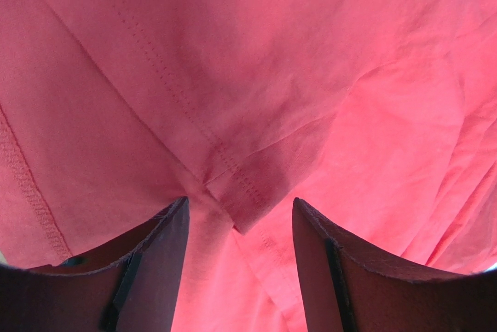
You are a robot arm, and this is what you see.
Input: Relative to my gripper, is the shirt at pixel (323,103) on the left or the right?
Output: right
